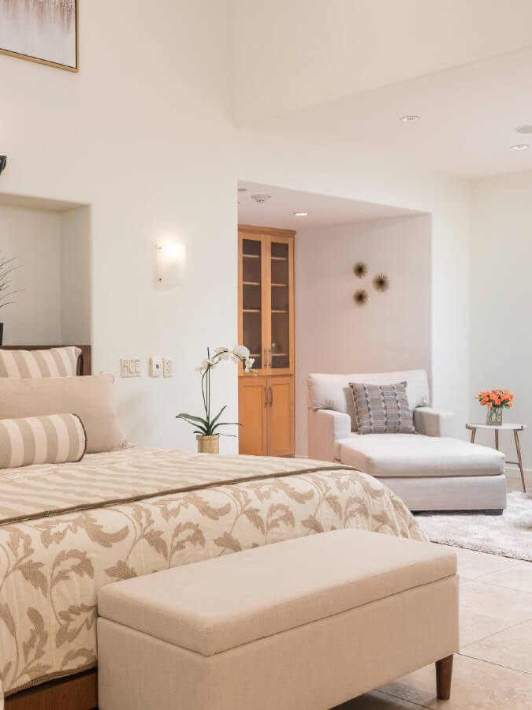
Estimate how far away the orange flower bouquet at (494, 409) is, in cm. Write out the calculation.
Edge pixels: (475, 397), (513, 397)
True size ~ 28.2 cm
Size in pixels = 513 - 475 = 38 px
Focal length ~ 830 px
Depth = focal length * true size / size in pixels = 830 * 28.2 / 38 = 615.9 cm
